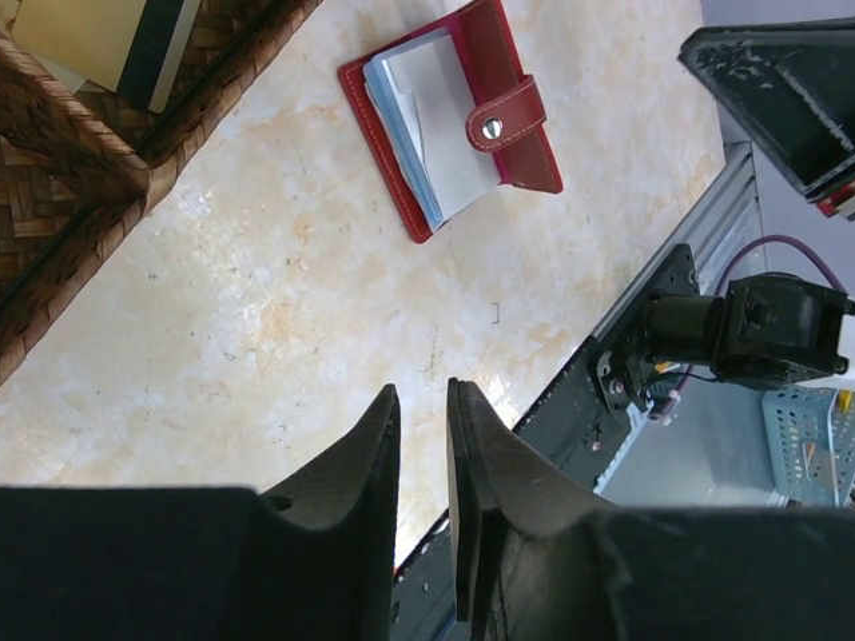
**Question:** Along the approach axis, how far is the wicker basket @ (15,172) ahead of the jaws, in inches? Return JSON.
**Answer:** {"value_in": 3.6}

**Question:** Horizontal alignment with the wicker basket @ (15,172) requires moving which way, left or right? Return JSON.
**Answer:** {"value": "left"}

